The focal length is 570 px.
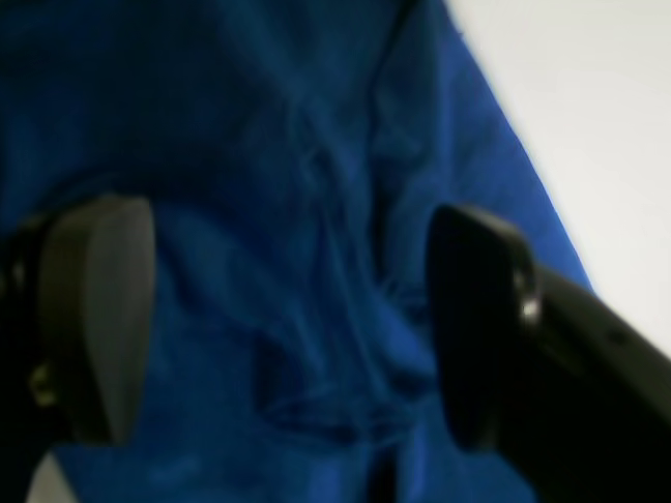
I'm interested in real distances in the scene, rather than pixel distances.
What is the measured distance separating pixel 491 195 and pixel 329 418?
0.350 feet

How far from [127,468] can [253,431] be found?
0.164 feet

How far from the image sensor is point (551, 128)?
23.2cm

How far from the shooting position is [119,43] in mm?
214

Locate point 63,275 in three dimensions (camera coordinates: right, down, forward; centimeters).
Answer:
(-3.9, 0.3, 7.8)

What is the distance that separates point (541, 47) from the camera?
0.764 ft

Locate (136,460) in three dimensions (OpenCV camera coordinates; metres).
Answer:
(-0.077, 0.080, 0.207)

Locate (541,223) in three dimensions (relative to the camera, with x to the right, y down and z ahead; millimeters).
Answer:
(79, -10, 230)

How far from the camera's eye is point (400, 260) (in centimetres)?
22.1

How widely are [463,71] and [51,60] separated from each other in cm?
15.6

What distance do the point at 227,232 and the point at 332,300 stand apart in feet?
0.157

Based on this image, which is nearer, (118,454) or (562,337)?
(562,337)

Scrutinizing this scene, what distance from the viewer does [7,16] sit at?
0.208 metres

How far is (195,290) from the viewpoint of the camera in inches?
8.28

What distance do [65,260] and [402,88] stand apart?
171 millimetres

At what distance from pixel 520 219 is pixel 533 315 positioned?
0.156 meters

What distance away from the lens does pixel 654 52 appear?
239mm

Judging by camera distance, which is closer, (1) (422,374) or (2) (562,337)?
(2) (562,337)

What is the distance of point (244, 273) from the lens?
8.40 inches

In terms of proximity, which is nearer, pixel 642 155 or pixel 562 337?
pixel 562 337

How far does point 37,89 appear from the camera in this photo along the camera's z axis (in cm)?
20.8
